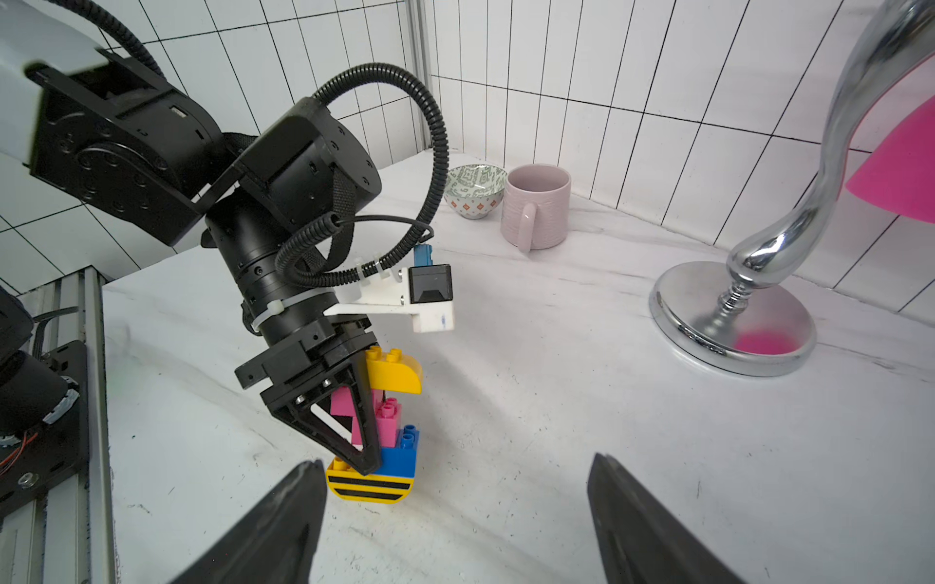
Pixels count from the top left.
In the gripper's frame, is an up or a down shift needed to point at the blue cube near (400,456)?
down
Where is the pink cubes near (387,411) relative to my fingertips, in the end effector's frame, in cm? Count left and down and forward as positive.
[+5.0, +9.3, +11.6]
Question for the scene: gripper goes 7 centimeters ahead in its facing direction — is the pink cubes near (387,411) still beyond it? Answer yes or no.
yes
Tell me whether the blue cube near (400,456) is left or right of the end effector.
left
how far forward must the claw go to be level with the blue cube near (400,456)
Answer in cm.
10.4
